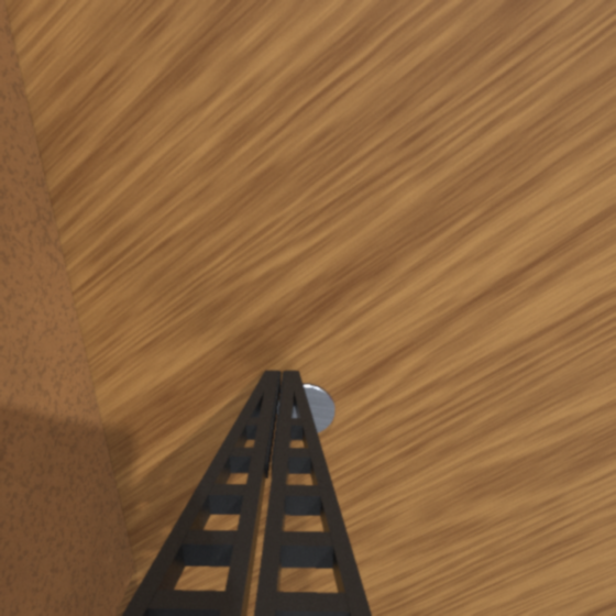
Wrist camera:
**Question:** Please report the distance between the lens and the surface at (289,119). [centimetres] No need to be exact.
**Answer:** 12 cm

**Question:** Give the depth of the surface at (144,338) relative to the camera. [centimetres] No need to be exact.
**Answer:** 14 cm

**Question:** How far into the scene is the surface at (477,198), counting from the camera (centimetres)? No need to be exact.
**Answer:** 12 cm

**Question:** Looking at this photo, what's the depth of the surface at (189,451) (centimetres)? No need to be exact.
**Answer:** 16 cm

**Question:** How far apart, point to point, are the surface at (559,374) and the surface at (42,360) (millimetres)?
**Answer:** 149 mm

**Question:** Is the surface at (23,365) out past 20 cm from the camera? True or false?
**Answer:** false

